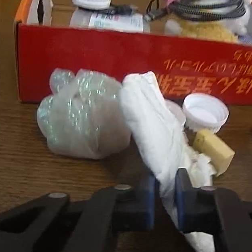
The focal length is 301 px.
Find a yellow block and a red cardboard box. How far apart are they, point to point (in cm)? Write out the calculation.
Yellow block: at (215, 148), depth ~ 21.2 cm
Red cardboard box: at (169, 66), depth ~ 24.7 cm
Offset in the image plane ~ 7.1 cm
Depth offset = 24.7 - 21.2 = 3.5 cm
Total distance = sqrt(offset in the image plane**2 + depth offset**2) = sqrt(7.1**2 + 3.5**2) = 7.9 cm
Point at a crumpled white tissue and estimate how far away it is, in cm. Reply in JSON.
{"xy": [157, 122], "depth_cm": 14.6}
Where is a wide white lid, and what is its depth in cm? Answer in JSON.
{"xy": [205, 112], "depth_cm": 26.2}
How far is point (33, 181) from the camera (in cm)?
17.7
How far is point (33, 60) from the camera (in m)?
0.207
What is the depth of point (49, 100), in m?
0.185
